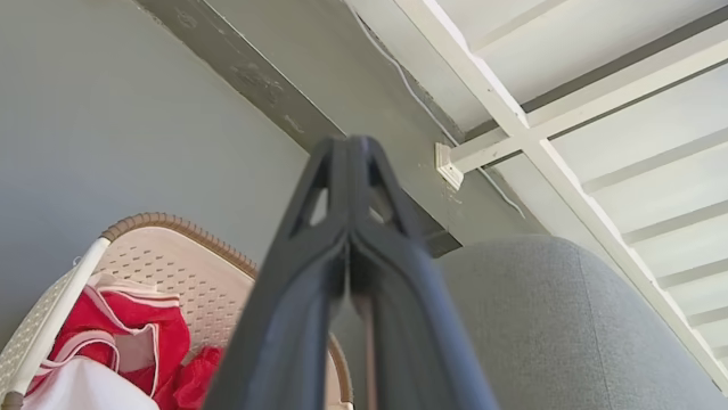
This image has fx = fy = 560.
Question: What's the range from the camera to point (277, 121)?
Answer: Maybe 83 cm.

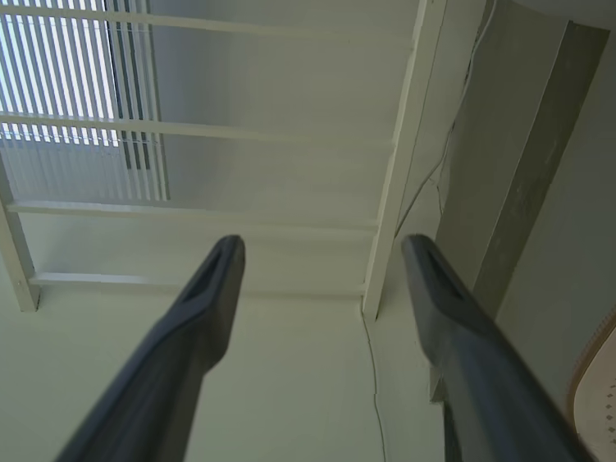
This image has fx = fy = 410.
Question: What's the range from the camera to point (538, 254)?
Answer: Maybe 74 cm.

